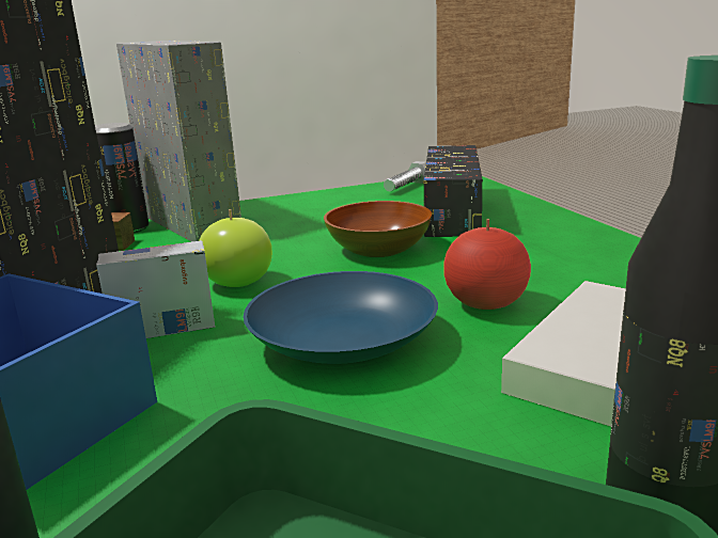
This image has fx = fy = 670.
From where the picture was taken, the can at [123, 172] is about 33 in away.
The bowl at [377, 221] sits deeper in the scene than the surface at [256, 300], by 9 in.
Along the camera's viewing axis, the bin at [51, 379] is 16 in out.
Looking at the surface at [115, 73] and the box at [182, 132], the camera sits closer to the box at [182, 132].
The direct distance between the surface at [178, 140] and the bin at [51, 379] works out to 17 in.
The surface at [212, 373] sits 20 in from the camera.
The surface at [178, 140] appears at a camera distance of 30 in.
